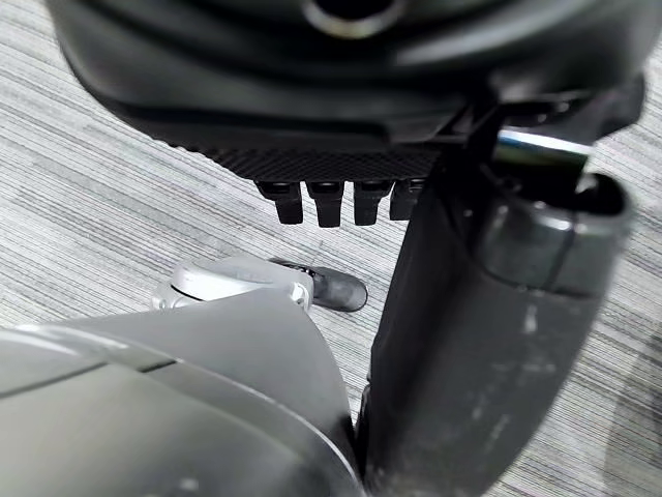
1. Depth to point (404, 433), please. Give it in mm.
~66 millimeters
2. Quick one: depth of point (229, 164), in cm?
~8.8 centimeters
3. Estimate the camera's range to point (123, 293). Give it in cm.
~56.4 centimeters
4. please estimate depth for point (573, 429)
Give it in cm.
~57.5 centimeters
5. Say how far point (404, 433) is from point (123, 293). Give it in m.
~0.647 meters
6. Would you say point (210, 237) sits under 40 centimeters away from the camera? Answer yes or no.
no
